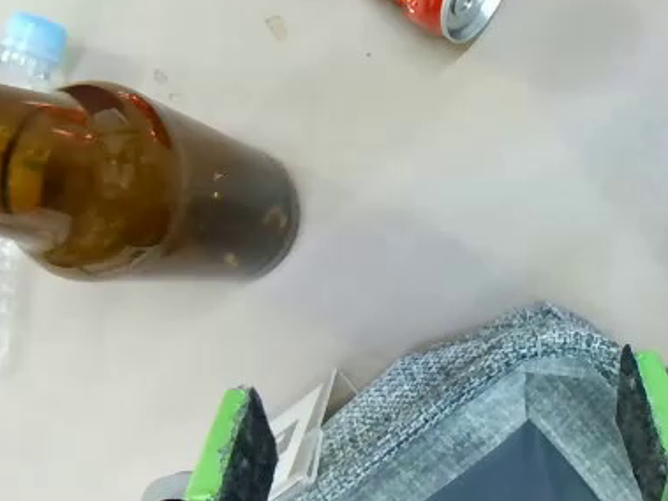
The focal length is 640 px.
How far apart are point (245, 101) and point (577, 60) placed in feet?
0.450

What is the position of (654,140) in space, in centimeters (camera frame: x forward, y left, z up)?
(21.8, -12.1, 4.1)

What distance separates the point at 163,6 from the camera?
280 millimetres

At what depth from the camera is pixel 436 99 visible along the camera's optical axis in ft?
0.796

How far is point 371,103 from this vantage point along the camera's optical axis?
0.820 ft

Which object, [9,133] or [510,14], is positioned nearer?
[9,133]

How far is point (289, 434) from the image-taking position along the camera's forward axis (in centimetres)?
21.6

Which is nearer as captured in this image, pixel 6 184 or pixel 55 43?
pixel 6 184

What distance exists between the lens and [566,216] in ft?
0.744

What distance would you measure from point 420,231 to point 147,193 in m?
0.118

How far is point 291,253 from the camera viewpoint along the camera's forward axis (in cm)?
25.7

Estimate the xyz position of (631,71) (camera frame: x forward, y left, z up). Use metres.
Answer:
(0.221, -0.114, 0.069)

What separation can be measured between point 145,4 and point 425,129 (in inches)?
5.95

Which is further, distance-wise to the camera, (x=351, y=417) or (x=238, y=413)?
(x=351, y=417)

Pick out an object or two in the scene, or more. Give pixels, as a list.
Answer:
- brown glass bottle [117, 198]

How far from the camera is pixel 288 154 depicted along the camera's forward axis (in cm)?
25.8

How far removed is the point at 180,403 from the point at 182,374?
0.50 inches

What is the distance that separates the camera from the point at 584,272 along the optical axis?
224 mm
